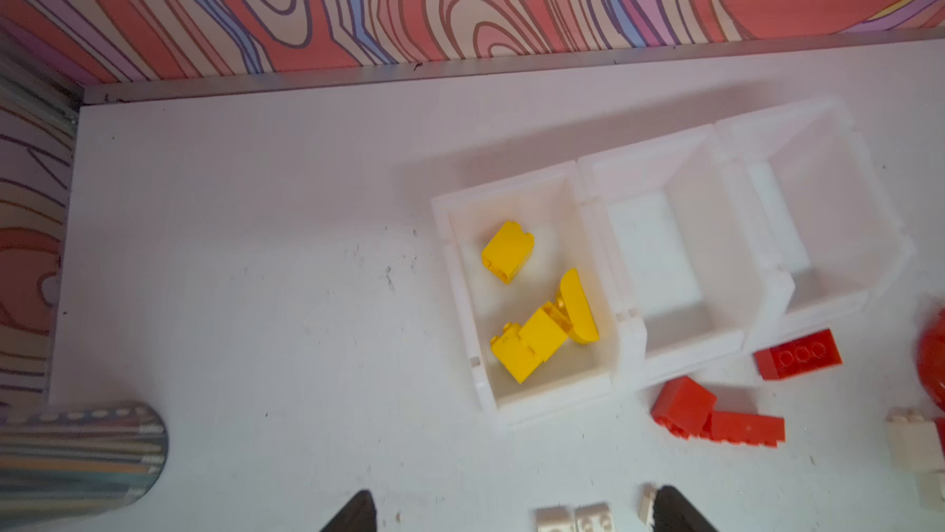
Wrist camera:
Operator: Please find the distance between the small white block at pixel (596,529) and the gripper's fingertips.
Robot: 256 millimeters
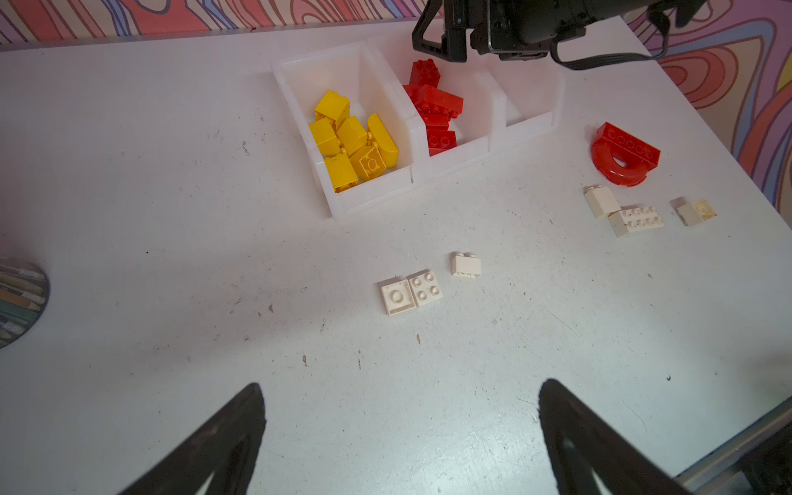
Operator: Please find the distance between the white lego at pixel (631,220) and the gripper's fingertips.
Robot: 446 millimeters
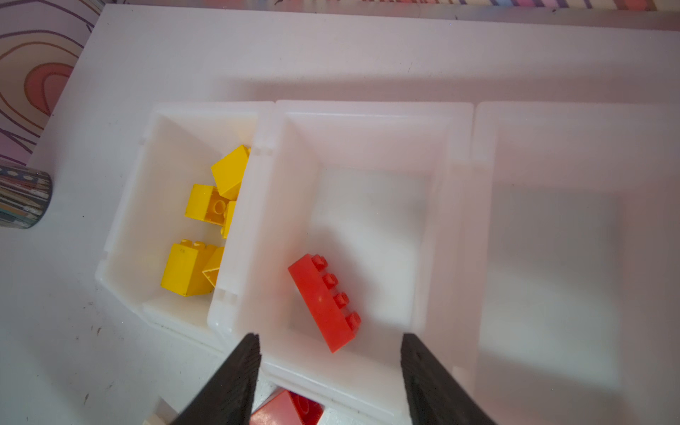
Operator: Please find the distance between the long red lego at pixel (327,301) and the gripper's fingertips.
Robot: 78 millimeters
